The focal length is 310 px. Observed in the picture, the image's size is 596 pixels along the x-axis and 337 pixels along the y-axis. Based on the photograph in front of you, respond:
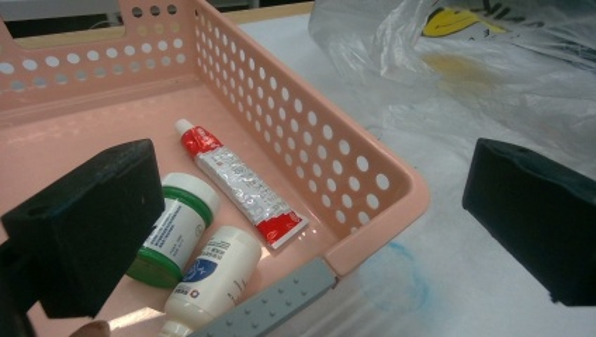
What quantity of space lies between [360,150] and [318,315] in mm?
96

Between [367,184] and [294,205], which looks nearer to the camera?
[367,184]

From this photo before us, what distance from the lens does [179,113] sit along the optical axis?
28.3 cm

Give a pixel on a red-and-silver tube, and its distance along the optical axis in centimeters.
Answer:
(239, 183), 21.7 centimeters

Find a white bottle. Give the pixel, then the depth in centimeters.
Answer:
(214, 277), 14.9 centimeters

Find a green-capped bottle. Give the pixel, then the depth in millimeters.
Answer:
[172, 232], 159 millimeters

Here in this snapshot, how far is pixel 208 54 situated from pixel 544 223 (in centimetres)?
28.7

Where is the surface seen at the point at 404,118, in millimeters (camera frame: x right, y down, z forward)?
(111, -53, 319)

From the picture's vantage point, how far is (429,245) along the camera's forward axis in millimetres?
215

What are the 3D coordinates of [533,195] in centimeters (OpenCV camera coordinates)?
(5.1, 0.6, 6.6)

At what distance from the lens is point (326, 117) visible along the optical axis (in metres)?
0.177

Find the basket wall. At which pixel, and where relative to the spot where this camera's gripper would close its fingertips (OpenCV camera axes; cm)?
(364,174), offset (3.1, 0.8, 5.8)

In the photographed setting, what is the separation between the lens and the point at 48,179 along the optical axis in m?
0.215

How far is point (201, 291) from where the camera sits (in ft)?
0.471

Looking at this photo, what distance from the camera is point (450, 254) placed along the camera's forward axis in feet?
0.695

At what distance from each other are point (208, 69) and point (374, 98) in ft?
0.583

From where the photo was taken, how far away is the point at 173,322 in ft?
0.448

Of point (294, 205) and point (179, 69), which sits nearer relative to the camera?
point (294, 205)

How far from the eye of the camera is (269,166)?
248 millimetres

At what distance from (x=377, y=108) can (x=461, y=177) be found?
0.362 feet

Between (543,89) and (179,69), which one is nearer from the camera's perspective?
(179,69)
